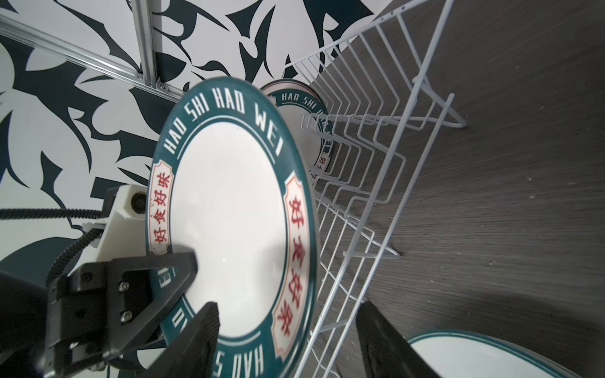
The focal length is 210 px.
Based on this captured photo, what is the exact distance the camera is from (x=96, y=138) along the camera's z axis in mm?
620

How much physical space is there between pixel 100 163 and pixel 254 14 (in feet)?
1.894

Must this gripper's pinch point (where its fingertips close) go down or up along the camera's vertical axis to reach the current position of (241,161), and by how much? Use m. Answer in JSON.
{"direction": "up", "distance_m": 0.067}

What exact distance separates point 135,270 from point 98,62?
2.489ft

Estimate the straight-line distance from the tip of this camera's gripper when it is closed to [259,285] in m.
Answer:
0.031

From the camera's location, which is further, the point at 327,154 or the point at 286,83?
the point at 327,154

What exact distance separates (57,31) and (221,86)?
2.653 feet

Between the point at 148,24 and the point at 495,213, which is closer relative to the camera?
the point at 495,213

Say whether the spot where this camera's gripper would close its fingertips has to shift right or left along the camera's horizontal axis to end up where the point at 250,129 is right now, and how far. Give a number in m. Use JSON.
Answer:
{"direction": "left", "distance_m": 0.023}

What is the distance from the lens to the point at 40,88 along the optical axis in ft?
1.878

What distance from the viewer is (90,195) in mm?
602

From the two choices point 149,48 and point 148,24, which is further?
point 149,48

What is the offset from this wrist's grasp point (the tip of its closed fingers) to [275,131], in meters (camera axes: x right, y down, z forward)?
(-0.008, -0.076, 0.002)

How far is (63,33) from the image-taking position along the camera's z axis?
56.6cm

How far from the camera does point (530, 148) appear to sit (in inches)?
7.00

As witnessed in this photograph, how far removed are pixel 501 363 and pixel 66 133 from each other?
3.026 ft

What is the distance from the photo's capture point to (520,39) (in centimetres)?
19.9

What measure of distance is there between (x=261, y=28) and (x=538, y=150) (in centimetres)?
54.7

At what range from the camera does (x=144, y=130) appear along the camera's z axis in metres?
0.678

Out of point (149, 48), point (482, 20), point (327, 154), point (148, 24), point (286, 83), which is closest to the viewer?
point (482, 20)

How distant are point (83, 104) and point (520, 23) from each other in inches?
36.29

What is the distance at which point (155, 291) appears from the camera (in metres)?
0.173

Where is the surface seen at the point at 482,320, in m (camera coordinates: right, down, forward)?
(0.164, 0.103, 0.180)

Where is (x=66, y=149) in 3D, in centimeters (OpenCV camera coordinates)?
(-62.2, -10.8, 58.7)

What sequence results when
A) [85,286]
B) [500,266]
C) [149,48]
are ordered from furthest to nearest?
1. [149,48]
2. [500,266]
3. [85,286]

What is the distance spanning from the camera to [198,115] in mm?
141

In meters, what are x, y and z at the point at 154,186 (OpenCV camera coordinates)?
(-0.119, -0.004, 0.186)
